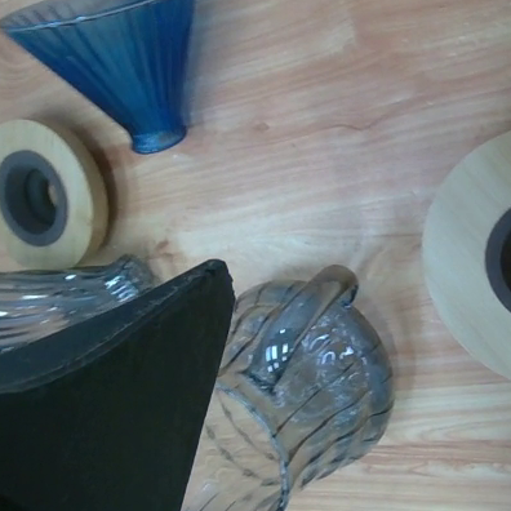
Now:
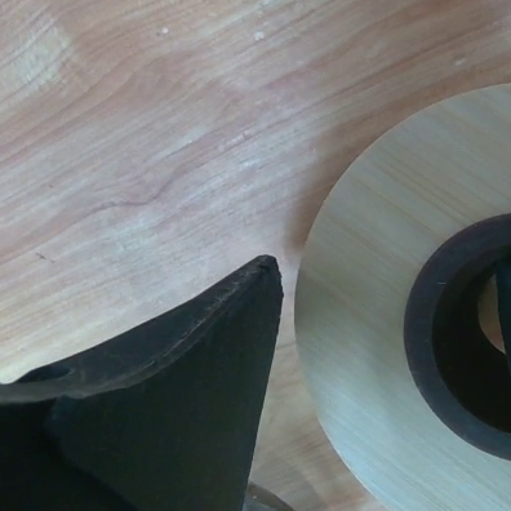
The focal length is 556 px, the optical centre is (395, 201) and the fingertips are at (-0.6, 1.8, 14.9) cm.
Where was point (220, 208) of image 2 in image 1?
[400, 142]
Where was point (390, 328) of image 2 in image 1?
[479, 235]
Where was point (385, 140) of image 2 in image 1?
[508, 135]
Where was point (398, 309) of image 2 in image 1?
[487, 227]
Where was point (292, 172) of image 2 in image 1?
[447, 131]
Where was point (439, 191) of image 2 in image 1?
out of view
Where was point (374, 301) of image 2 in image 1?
[474, 219]
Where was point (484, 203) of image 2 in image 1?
out of view
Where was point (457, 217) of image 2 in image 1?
out of view
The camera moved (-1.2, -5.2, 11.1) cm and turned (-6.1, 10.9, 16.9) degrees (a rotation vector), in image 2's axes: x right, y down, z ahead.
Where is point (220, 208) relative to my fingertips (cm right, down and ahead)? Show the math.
Same point in image 1: (400, 142)
Lens distortion: small
With the camera's turn undone = (400, 142) rotated by (6.1, -10.9, -16.9) degrees = (267, 97)
Parallax in y = 97 - 208 = -111 px
Pixels from centre = 97 - 201 = -104 px
Depth = (focal length * move down - pixels from centre * move ahead) / parallax = (556 * (-5.2) - (-104) * 11.1) / (-111) = (-2891.2 - (-1154.4)) / (-111) = -1736.8 / (-111) = 15.6 cm
Right of the camera = (x - centre x) * depth / focal length = (220 - 395) * 15.6 / 556 = -4.9 cm
Down from the camera = (y - centre y) * depth / focal length = (208 - 201) * 15.6 / 556 = 0.2 cm
From the fingertips = (right, down, depth) - fingertips = (-4.9, 0.2, 15.6) - (-0.6, 1.8, 14.9) = (-4.3, -1.6, 0.7) cm
Would the fingertips close on that exact spot? no
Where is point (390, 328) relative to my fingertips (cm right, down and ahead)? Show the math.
Same point in image 1: (479, 235)
Lens distortion: small
With the camera's turn undone = (479, 235) rotated by (6.1, -10.9, -16.9) degrees = (372, 166)
Parallax in y = 166 - 328 = -162 px
Pixels from centre = 166 - 201 = -35 px
Depth = (focal length * move down - pixels from centre * move ahead) / parallax = (556 * (-5.2) - (-35) * 11.1) / (-162) = (-2891.2 - (-388.5)) / (-162) = -2502.7 / (-162) = 15.4 cm
Right of the camera = (x - centre x) * depth / focal length = (390 - 395) * 15.4 / 556 = -0.1 cm
Down from the camera = (y - centre y) * depth / focal length = (328 - 201) * 15.4 / 556 = 3.5 cm
From the fingertips = (right, down, depth) - fingertips = (-0.1, 3.5, 15.4) - (-0.6, 1.8, 14.9) = (0.5, 1.7, 0.5) cm
Would the fingertips close on that exact spot? maybe
